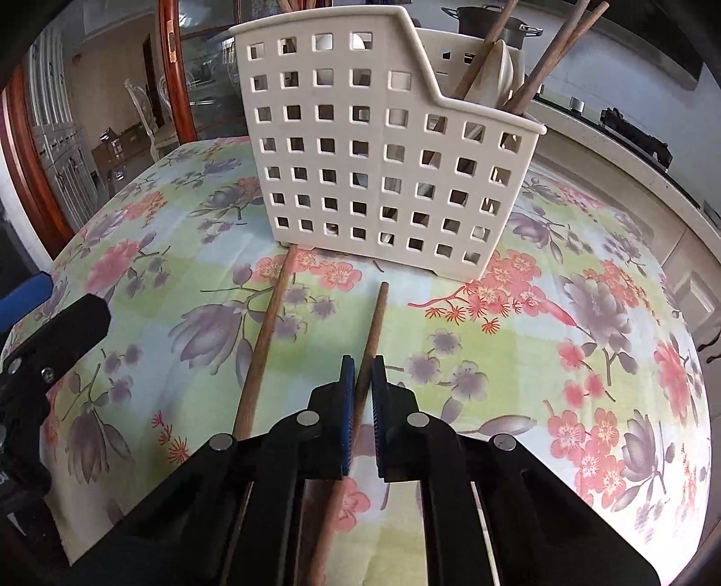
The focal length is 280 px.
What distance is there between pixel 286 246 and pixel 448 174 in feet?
0.393

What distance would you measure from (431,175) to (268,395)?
13.1 centimetres

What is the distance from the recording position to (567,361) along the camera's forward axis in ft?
0.439

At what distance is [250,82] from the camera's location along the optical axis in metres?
0.098

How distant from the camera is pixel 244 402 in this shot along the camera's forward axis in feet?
0.391

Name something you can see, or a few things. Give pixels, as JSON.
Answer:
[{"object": "pale spoon", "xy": [491, 72]}]

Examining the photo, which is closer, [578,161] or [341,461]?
[341,461]

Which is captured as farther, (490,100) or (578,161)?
(578,161)

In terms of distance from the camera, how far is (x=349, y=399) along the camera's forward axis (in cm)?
9.4

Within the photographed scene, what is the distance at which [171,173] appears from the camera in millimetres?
298

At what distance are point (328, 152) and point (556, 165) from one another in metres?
0.514

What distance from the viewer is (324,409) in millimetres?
86

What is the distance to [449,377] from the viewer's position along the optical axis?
0.131 metres

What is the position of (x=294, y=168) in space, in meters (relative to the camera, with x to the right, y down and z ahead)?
(-0.037, -0.071, 0.137)

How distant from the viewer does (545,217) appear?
23.3 centimetres

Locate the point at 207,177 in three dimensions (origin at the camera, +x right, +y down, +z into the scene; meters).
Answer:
(-0.185, -0.143, 0.272)

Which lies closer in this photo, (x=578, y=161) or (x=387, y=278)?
(x=387, y=278)

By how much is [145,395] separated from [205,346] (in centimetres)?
5.0
